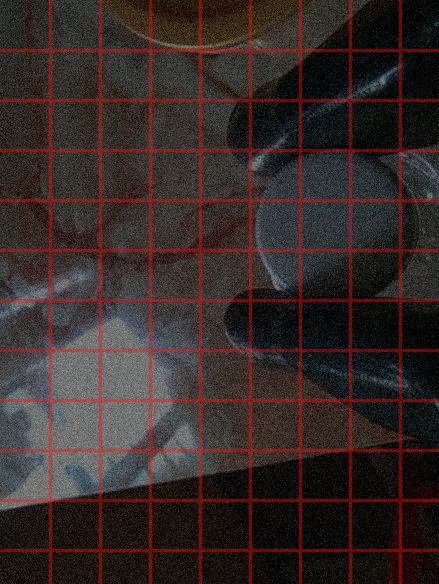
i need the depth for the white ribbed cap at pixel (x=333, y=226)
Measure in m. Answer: 0.082 meters
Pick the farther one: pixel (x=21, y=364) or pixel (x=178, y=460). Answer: Pixel (x=21, y=364)
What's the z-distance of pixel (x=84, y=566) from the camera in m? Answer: 0.989 meters
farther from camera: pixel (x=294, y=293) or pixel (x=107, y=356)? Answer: Pixel (x=107, y=356)
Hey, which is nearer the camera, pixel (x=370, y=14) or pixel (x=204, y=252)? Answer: Pixel (x=370, y=14)
